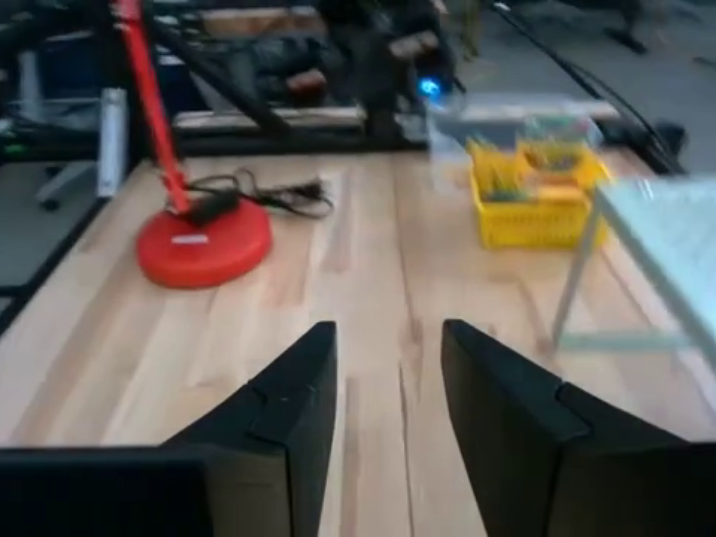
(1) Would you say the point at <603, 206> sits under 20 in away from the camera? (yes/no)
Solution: Yes.
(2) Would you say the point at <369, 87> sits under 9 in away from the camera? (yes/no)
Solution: No.
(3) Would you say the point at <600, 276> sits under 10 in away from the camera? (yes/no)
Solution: No.
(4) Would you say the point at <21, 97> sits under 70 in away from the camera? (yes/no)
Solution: Yes.
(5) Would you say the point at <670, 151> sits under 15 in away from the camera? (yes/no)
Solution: No.
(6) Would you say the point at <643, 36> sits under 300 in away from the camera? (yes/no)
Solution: Yes.
